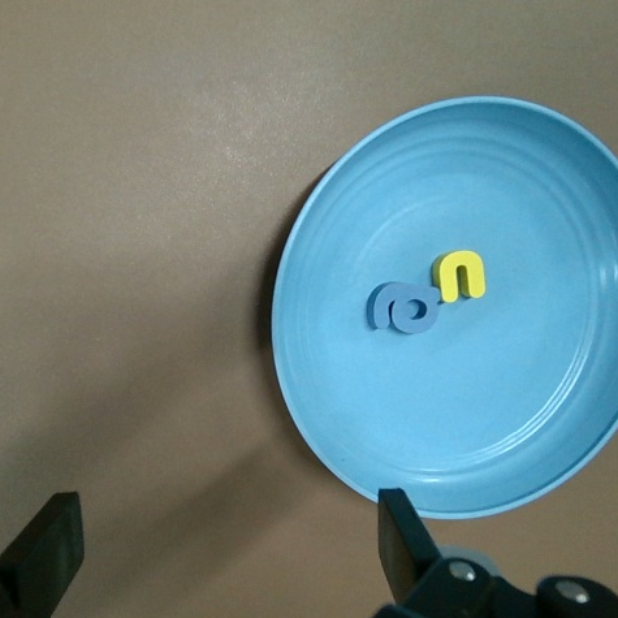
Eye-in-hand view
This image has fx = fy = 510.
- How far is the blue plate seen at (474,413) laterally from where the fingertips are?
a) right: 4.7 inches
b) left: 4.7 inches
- a
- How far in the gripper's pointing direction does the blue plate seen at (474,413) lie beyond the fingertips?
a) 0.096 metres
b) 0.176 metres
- a
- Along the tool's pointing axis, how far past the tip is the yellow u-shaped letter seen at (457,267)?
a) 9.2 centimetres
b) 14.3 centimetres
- a
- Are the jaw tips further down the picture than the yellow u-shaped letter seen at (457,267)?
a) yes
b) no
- a
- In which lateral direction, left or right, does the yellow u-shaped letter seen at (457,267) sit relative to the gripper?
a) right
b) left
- a
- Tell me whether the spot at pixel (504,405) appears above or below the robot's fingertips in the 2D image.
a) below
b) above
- b
